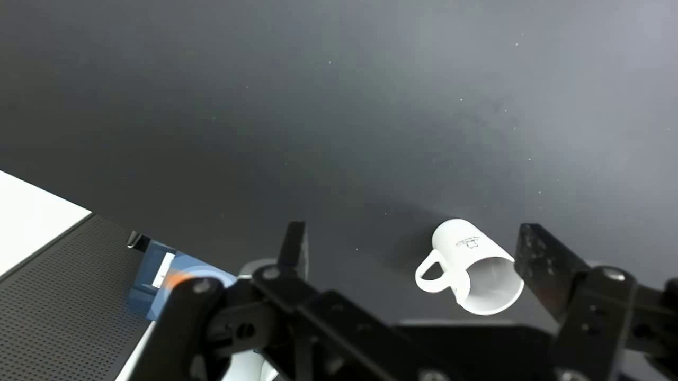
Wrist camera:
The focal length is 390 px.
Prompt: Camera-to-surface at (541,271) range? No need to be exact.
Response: Along the camera's viewing axis, the surface at (541,271) is 0.14 m out.

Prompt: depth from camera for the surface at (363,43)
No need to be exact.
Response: From the viewpoint of this photo, the surface at (363,43) is 0.49 m away.

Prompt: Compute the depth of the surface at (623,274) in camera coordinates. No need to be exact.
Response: Along the camera's viewing axis, the surface at (623,274) is 0.11 m out.

